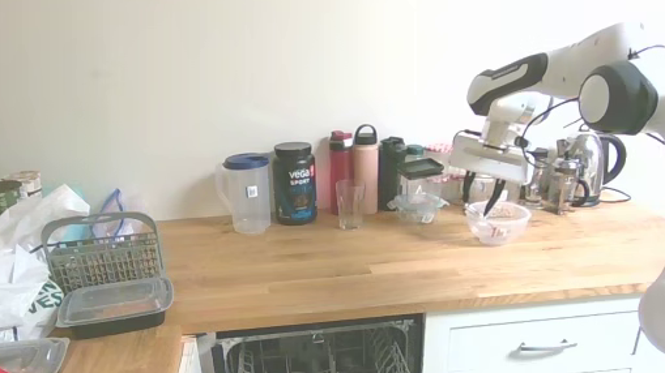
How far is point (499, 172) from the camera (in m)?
1.24
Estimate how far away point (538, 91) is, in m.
0.97
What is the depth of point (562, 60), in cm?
91.4
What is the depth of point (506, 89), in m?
1.02
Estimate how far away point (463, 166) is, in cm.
128.3
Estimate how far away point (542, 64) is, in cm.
93.6
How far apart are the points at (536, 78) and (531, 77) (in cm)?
1.1
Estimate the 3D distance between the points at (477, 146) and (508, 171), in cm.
9.6
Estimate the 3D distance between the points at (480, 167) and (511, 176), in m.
0.08
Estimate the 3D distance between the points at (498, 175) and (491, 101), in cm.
22.2
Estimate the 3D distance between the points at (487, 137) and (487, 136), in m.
0.003
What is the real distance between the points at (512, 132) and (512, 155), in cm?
5.5
